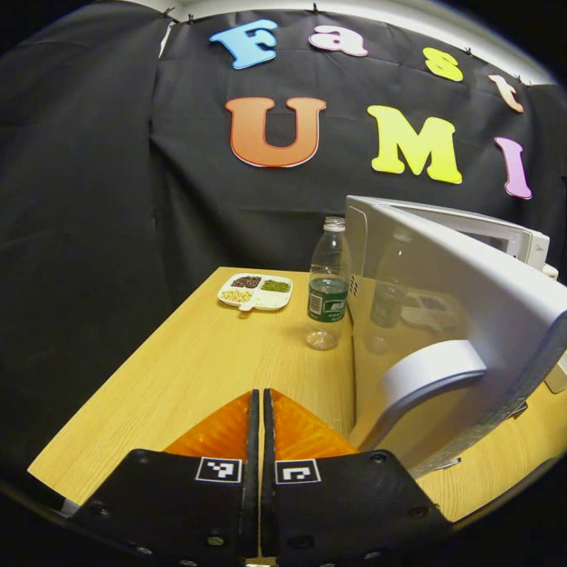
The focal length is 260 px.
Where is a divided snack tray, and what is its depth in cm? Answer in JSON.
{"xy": [271, 300], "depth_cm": 51.7}
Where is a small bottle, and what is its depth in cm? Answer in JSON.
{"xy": [328, 280], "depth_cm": 34.7}
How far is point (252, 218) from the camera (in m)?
0.737
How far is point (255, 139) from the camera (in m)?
0.655
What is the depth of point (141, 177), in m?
0.640
